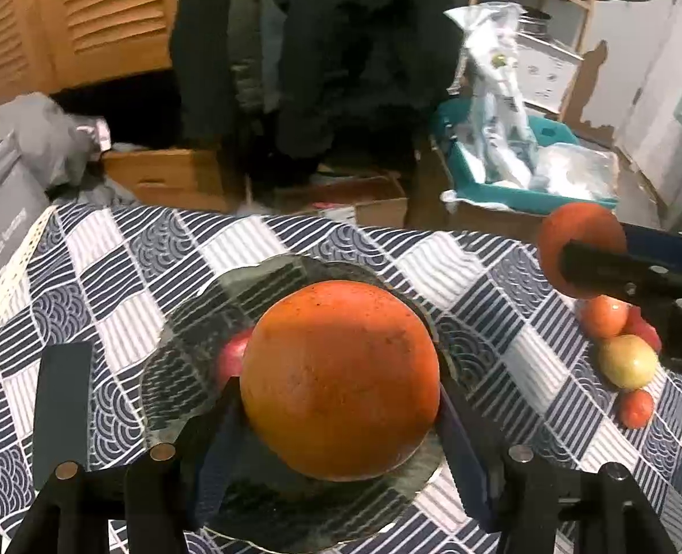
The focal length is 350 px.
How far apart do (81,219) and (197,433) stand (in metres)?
0.422

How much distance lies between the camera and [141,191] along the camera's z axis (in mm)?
775

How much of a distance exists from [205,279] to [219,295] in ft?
0.100

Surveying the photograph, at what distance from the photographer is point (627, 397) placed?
0.891ft

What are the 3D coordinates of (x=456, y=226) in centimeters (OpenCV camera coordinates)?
(19.5, -8.6, 57.1)

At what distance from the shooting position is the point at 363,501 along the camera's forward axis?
235 mm

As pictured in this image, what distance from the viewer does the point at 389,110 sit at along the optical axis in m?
0.578

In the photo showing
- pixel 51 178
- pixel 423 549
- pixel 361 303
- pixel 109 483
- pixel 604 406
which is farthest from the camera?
pixel 51 178

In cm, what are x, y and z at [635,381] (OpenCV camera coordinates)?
(31.2, 10.6, 26.2)

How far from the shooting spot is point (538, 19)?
1.909 feet

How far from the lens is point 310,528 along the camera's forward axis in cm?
22.0

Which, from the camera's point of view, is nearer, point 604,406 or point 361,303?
point 361,303

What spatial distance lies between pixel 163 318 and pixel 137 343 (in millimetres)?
38

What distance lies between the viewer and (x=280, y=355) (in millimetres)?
92

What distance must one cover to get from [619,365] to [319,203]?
63.9 centimetres

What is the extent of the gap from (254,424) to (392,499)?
202 mm

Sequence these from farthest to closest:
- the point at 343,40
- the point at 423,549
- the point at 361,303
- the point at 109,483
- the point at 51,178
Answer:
the point at 51,178
the point at 343,40
the point at 423,549
the point at 361,303
the point at 109,483

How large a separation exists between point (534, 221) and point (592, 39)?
138.7cm

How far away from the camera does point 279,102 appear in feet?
1.619

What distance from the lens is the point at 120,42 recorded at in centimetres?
46.6

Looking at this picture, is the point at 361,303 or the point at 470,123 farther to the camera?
the point at 470,123

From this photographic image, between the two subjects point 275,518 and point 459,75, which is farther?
point 459,75

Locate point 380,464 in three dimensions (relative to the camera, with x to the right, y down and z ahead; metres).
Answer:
(0.011, 0.053, 0.089)
